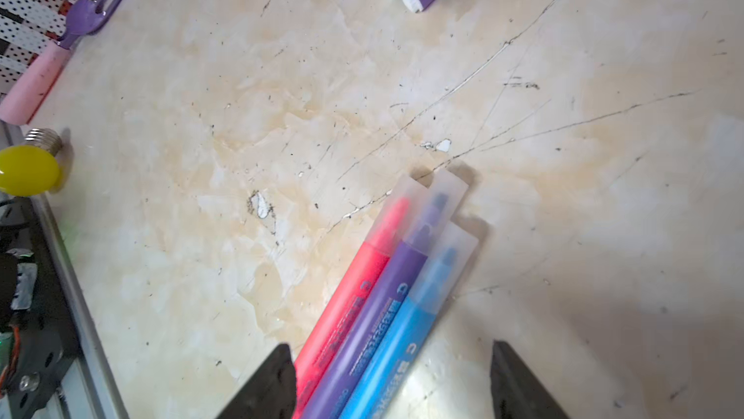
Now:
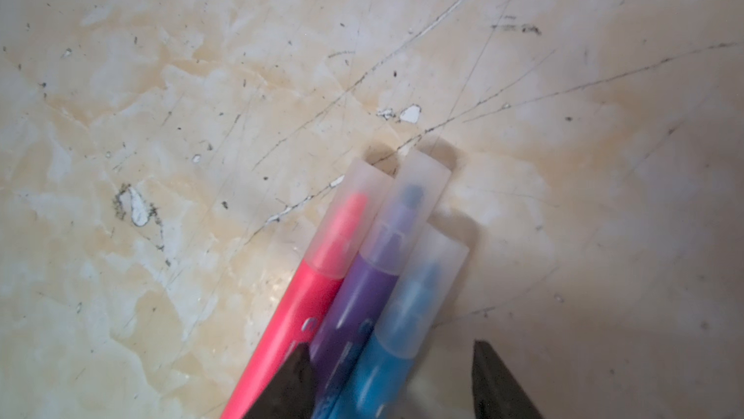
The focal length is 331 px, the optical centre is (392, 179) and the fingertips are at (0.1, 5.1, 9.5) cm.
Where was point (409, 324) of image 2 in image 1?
[432, 288]
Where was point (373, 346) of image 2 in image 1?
[408, 303]
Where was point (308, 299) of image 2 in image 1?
[366, 268]
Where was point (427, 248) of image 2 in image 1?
[447, 237]
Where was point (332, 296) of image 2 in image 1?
[382, 268]
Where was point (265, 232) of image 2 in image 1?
[341, 225]
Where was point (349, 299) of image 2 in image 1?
[393, 269]
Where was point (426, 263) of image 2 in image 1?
[446, 247]
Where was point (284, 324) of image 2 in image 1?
[349, 286]
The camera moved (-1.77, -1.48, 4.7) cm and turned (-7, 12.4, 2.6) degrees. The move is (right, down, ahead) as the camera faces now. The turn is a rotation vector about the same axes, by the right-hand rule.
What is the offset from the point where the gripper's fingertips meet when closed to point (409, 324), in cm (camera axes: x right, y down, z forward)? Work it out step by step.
Match in image 1: (432, 288)
Lens distortion: small
With the camera's turn undone = (432, 288) rotated by (7, -12.4, -2.6) degrees = (364, 244)
Disparity in y = 244 - 324 = -80 px
Pixels from centre = 244 - 179 = 65 px
Depth = (focal length * move down - pixels from centre * move ahead) / disparity = (331 * (-1.48) - 65 * 4.7) / (-80) = (-489.88 - 305.5) / (-80) = -795.38 / (-80) = 9.9 cm
Right of the camera ≈ 0.5 cm
Down from the camera ≈ 4.1 cm
From the fingertips = (right, down, depth) - fingertips = (0.5, 4.1, 9.9) - (0.1, 5.1, 9.5) = (0.4, -1.0, 0.4) cm
Would closing now pinch that exact spot? maybe
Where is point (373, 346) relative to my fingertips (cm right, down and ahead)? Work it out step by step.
Match in image 1: (408, 303)
Lens distortion: small
With the camera's turn undone = (408, 303) rotated by (7, -12.4, -2.6) degrees = (341, 260)
Disparity in y = 260 - 346 = -86 px
Pixels from centre = 260 - 179 = 81 px
Depth = (focal length * move down - pixels from centre * move ahead) / disparity = (331 * (-1.48) - 81 * 4.7) / (-86) = (-489.88 - 380.7) / (-86) = -870.58 / (-86) = 10.1 cm
Right of the camera ≈ -0.6 cm
Down from the camera ≈ 4.8 cm
From the fingertips = (right, down, depth) - fingertips = (-0.6, 4.8, 10.1) - (0.1, 5.1, 9.5) = (-0.7, -0.3, 0.6) cm
Would closing now pinch that exact spot? maybe
